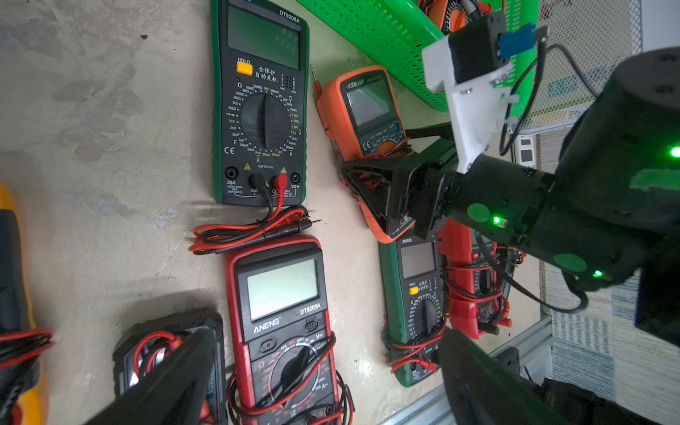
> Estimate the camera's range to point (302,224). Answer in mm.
Maybe 221 mm.
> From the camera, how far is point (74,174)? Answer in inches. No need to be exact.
Approximately 6 in.
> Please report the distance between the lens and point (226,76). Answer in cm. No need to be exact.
19 cm from the camera.
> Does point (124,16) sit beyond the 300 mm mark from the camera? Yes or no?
no
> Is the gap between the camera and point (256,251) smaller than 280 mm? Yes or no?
yes
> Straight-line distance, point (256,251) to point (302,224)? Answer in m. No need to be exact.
Around 0.05 m.
